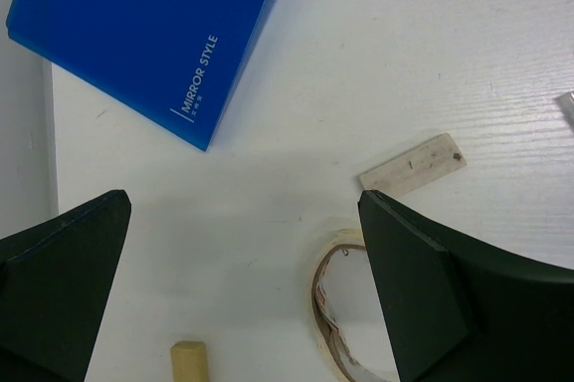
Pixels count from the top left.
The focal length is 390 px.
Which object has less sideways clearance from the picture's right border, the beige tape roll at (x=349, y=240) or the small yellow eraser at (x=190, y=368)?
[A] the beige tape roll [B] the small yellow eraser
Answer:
A
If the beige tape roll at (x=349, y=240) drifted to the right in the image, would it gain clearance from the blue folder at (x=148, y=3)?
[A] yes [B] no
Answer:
A
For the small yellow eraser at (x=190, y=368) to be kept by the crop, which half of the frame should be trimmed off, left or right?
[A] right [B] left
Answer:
A
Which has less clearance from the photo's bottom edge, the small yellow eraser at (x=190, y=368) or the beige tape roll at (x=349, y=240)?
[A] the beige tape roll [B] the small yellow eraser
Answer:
B
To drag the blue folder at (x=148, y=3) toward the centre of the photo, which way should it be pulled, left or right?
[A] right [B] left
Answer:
A
